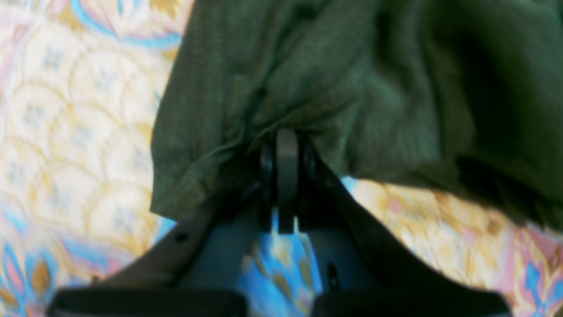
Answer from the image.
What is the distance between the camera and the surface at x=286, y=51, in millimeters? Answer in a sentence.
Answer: The surface at x=286, y=51 appears at a camera distance of 118mm.
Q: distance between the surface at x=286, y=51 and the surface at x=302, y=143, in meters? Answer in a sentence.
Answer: As the crow flies, the surface at x=286, y=51 to the surface at x=302, y=143 is 0.050m.
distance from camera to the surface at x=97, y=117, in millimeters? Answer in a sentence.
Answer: From the lens, the surface at x=97, y=117 is about 116mm away.
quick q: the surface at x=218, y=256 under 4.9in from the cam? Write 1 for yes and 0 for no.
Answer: 1
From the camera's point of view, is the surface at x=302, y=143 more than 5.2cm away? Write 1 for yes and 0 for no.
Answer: 1
